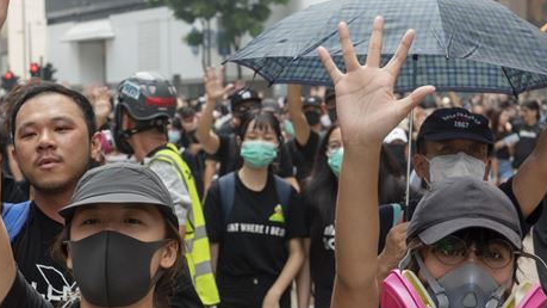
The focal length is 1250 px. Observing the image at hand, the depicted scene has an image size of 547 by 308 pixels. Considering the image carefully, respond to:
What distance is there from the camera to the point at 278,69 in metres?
5.24

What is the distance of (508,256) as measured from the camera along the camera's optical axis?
289cm

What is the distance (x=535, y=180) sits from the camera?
4210 mm

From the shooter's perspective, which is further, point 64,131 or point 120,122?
point 120,122

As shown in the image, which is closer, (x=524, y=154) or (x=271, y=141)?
(x=271, y=141)

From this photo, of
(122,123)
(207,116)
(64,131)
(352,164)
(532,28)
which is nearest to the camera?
(352,164)

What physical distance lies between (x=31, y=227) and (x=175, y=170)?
6.27 feet

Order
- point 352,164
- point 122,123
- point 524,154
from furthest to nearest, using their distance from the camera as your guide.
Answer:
point 524,154 > point 122,123 > point 352,164

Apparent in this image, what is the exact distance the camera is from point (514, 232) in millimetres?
2829

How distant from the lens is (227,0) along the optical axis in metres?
65.2

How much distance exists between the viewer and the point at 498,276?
286 cm

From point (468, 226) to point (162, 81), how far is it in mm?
3254

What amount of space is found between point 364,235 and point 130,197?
1.68 ft

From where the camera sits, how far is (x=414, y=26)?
4177 mm

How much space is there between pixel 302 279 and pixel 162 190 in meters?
4.19

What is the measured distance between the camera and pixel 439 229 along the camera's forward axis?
9.24 feet

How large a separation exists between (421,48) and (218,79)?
180 inches

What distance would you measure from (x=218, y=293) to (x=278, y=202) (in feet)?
2.14

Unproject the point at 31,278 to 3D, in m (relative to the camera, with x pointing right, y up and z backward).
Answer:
(-0.71, -0.36, -3.64)

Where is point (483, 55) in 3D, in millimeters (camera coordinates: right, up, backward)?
(690, 323, -4153)

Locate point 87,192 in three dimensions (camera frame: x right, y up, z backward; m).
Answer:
(-0.40, -0.08, -2.70)

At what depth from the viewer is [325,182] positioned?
693 cm

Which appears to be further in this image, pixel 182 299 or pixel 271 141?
pixel 271 141
